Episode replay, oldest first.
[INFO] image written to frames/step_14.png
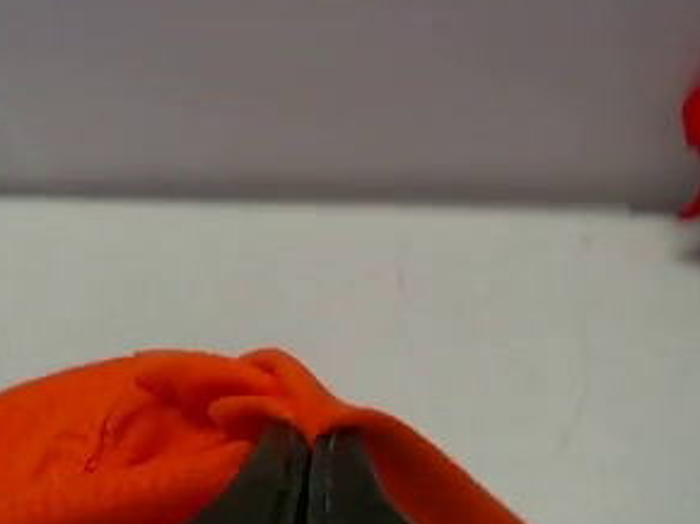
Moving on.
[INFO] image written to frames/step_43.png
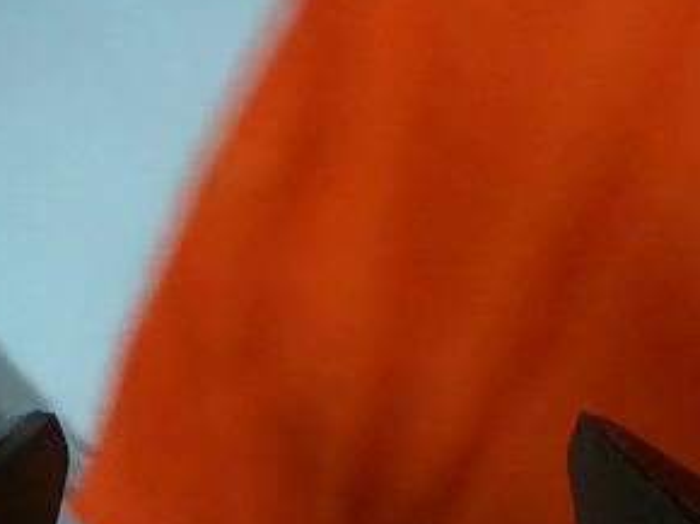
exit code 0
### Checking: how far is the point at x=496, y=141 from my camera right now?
199mm.

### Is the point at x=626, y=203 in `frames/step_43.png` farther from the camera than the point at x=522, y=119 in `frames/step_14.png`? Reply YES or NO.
NO.

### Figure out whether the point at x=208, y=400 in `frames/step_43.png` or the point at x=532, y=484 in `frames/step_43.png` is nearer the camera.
The point at x=532, y=484 in `frames/step_43.png`.

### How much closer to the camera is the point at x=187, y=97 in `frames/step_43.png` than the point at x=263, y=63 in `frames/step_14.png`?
407mm.

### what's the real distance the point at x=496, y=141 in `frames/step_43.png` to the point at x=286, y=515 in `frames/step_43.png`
108mm.

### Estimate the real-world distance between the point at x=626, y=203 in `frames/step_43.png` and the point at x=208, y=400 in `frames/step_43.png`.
117mm.

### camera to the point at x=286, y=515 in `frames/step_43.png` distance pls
237mm.

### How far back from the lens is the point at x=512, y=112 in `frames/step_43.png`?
196mm.

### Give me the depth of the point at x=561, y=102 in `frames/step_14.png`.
630mm.

